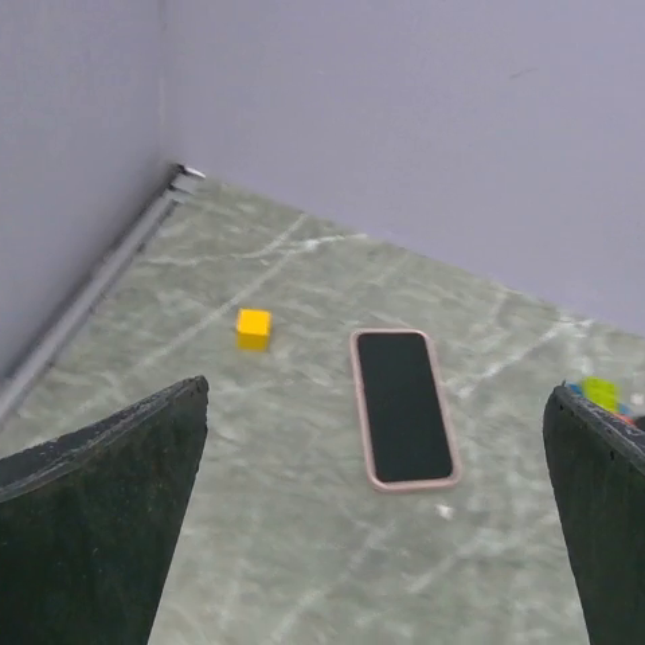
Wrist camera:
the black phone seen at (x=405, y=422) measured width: 7.8 cm
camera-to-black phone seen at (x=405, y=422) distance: 49.1 cm
